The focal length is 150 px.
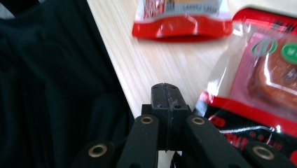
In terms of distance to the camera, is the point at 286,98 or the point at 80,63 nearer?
the point at 286,98

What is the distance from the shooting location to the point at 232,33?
0.149 m

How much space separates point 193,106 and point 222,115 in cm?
2.3

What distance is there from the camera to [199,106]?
0.128 meters

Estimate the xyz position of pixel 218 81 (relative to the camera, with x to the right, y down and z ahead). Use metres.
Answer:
(0.062, -0.002, 0.134)

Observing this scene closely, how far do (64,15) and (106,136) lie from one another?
20.6cm

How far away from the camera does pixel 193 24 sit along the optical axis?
140mm

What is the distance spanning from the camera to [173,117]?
0.075 m

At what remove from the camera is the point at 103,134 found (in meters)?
0.209

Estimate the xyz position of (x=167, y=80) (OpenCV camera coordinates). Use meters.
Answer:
(0.018, -0.004, 0.143)

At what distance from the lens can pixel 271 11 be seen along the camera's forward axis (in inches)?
5.93

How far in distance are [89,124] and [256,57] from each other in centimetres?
20.8

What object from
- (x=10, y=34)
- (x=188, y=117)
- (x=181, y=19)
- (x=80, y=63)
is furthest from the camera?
(x=10, y=34)

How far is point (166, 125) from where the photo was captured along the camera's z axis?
3.02 inches

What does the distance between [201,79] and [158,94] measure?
0.209 ft

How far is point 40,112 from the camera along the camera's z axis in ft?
0.667

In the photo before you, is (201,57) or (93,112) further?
(93,112)
